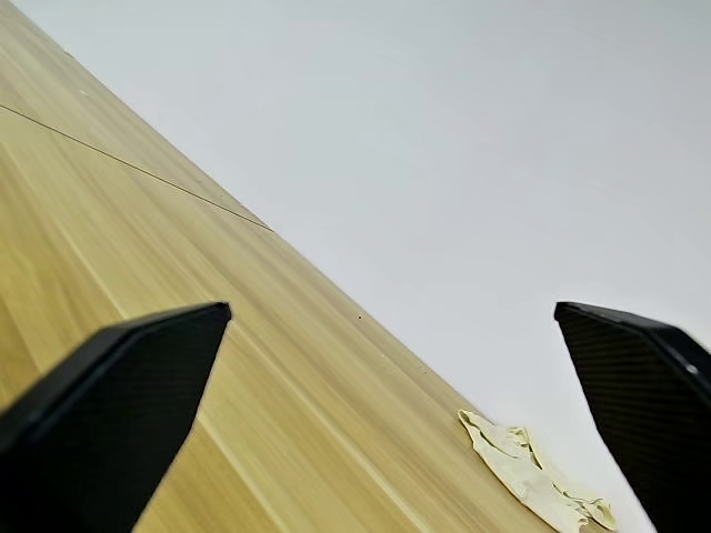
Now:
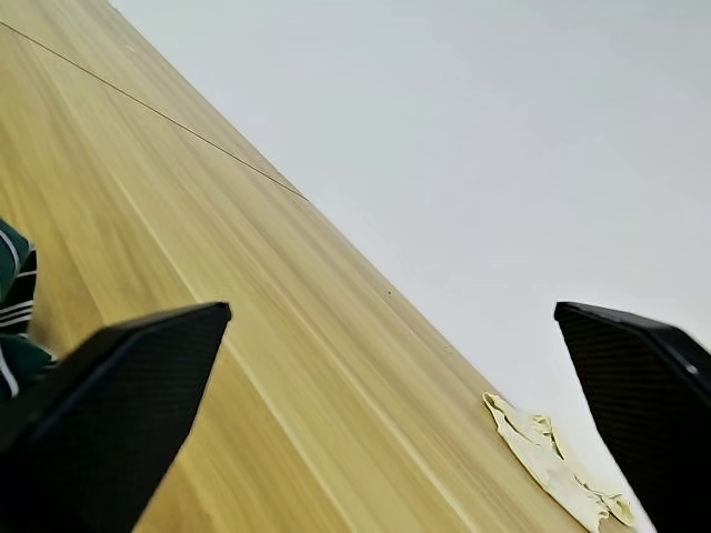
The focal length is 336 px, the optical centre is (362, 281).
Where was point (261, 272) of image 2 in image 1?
hidden
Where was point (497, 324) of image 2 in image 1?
[466, 339]
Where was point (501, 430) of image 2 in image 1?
[477, 446]
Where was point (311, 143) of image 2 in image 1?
[272, 175]
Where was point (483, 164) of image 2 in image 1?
[438, 187]
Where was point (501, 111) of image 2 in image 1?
[450, 137]
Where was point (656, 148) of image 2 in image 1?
[595, 162]
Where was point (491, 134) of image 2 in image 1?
[443, 159]
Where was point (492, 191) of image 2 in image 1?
[449, 211]
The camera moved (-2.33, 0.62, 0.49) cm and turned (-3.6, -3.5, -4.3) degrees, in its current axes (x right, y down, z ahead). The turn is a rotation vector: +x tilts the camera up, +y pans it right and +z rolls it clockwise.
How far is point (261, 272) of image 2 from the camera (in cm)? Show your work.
Match in image 1: hidden, so can't triangulate
Depth by eye ≈ 37.1 cm
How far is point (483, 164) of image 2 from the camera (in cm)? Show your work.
Match in image 1: (438, 187)
Lens distortion: small
With the camera's turn undone = (438, 187) rotated by (3.6, 3.5, 4.3) degrees = (470, 169)
Disparity in x = 470 − 483 = -13 px
Pixels from centre = 470 − 362 = 108 px
Depth = (focal length × move right − pixels from centre × move ahead) ÷ disparity = (336 × (-2.33) − 108 × 0.49) ÷ (-13) = (-782.88 − 52.92) ÷ (-13) = -835.8 ÷ (-13) = 64.3 cm
